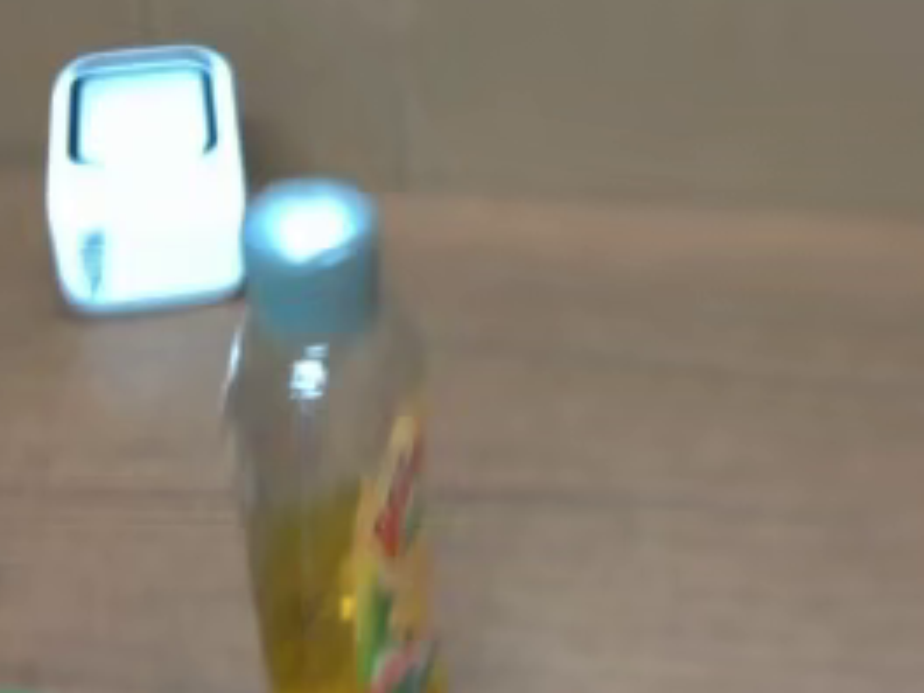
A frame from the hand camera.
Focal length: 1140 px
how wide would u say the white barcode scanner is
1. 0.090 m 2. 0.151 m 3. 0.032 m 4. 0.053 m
1
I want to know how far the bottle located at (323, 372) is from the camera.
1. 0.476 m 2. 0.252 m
2
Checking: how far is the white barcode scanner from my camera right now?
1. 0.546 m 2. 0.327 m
1
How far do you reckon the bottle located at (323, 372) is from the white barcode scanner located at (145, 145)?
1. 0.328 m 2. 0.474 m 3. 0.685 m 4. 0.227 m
1
